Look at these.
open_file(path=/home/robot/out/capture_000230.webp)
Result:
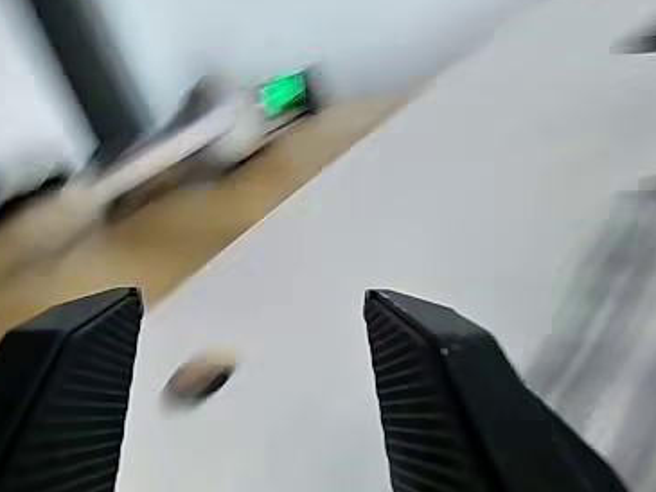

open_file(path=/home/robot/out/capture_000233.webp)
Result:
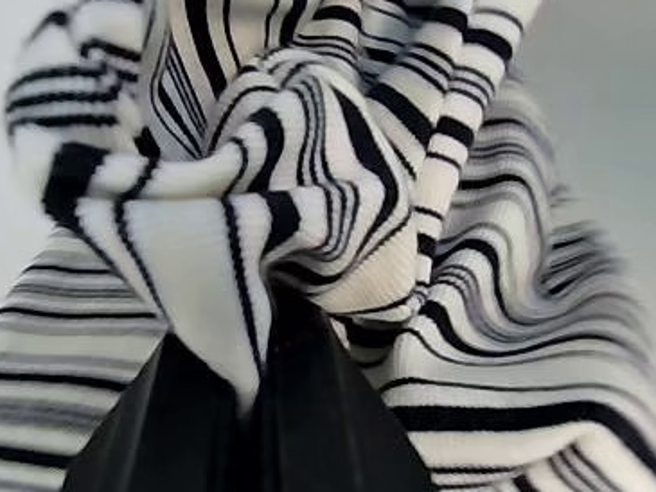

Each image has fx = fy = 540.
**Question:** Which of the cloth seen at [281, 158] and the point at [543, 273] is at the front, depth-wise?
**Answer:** the cloth seen at [281, 158]

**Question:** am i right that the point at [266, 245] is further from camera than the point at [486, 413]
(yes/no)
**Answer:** no

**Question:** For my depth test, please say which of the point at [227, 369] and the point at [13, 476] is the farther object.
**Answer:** the point at [13, 476]

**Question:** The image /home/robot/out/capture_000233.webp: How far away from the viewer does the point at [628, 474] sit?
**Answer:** 9.2 cm

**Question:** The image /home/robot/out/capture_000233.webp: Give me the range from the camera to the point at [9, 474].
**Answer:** 9.7 cm

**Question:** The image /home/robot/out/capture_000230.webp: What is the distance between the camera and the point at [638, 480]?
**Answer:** 18.2 cm

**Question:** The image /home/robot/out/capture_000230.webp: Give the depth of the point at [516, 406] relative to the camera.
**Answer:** 6.4 cm

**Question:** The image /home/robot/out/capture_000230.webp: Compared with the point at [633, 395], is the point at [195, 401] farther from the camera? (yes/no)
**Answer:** yes

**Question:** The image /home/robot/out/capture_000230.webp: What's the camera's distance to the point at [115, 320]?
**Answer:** 8.5 cm

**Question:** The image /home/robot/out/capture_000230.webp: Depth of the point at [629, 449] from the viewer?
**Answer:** 19.2 cm

